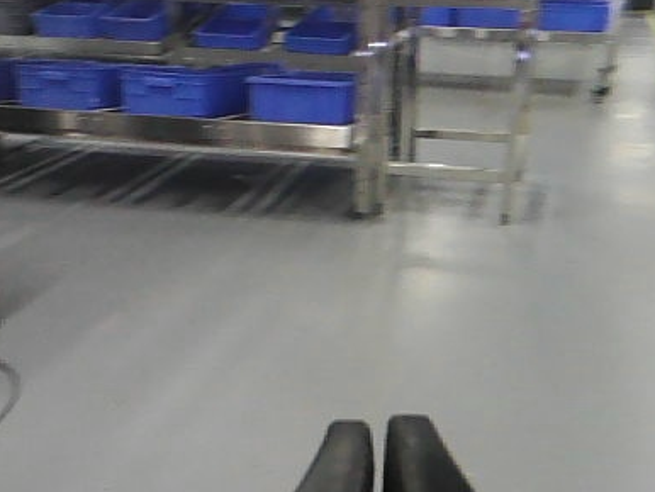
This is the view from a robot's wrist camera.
Query: Camera-to-pixel (279, 397) range, in meters? Return JSON.
Result: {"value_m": 1.93}
Query: quick check: pixel (285, 94) or pixel (501, 348) closer to cam? Return JSON.
Result: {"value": "pixel (501, 348)"}
Query: From the viewpoint of this shot, is pixel (109, 189) under 7.5 meters away? Return JSON.
Result: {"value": true}
Query: Which is further into the scene, pixel (117, 484) or pixel (44, 365)? Return JSON.
Result: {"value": "pixel (44, 365)"}
Query: Please compute the straight-line distance between pixel (44, 365) and pixel (117, 484). Answer in meters. Return JSON.
Result: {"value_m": 0.54}
